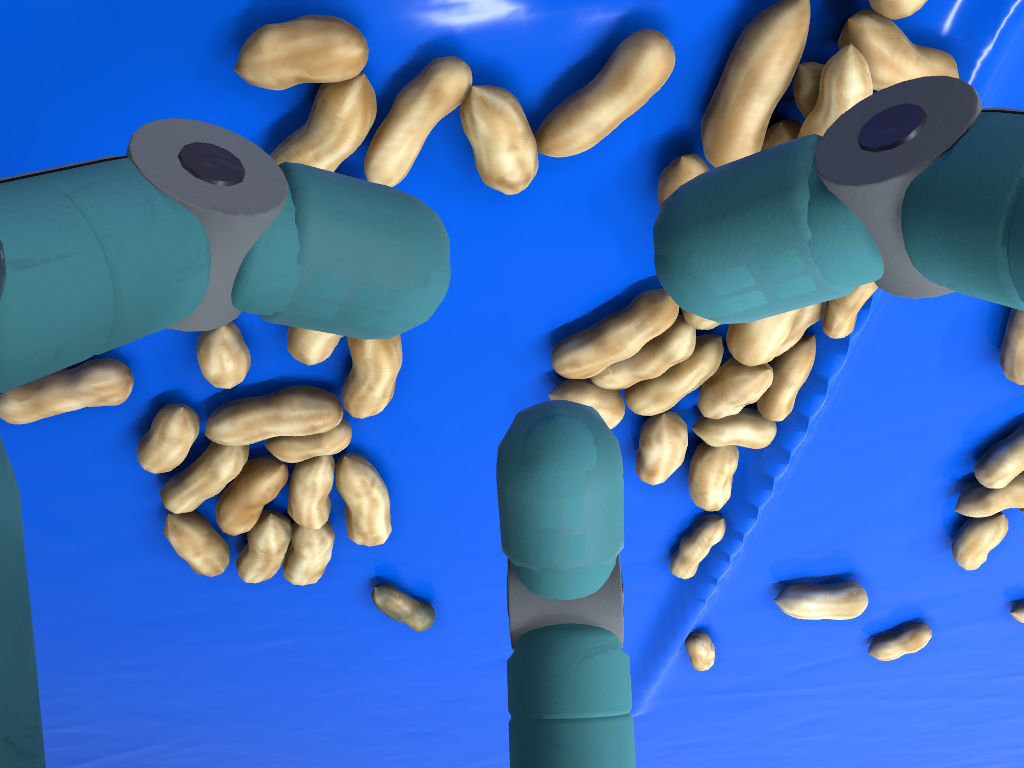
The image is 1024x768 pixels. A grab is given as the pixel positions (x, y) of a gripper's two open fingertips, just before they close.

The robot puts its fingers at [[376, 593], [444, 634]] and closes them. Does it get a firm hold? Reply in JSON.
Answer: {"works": false, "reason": "finger_hits_object"}

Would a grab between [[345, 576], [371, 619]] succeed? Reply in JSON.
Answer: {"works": false, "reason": "misses"}

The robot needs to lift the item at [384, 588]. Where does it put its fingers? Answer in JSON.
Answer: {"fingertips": [[335, 565], [462, 626]]}

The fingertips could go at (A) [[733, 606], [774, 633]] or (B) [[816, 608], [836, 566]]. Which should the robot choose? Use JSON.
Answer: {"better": "B", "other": "misses"}

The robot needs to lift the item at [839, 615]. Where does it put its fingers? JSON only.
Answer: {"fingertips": [[727, 592], [903, 589]]}

